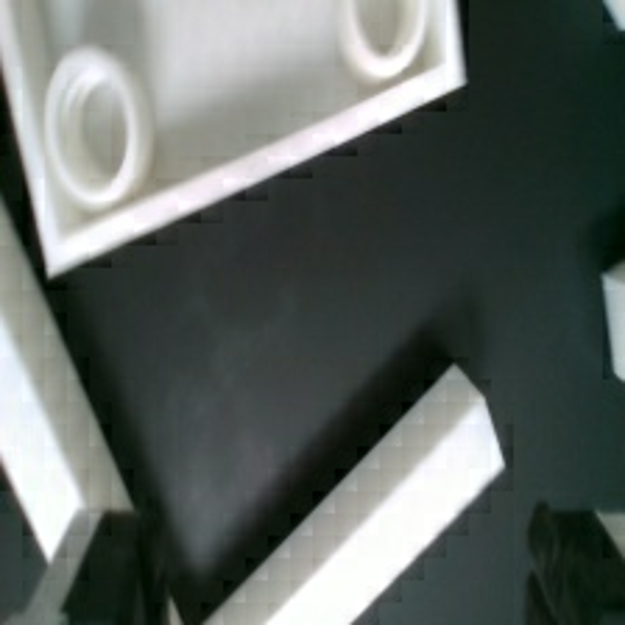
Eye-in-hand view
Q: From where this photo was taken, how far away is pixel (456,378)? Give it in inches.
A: 7.9
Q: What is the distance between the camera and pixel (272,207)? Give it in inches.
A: 7.8
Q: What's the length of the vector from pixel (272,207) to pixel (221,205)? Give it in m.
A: 0.022
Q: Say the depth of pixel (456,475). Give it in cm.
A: 18.6
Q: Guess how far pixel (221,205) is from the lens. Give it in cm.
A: 19.6
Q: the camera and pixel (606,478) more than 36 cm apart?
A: No.
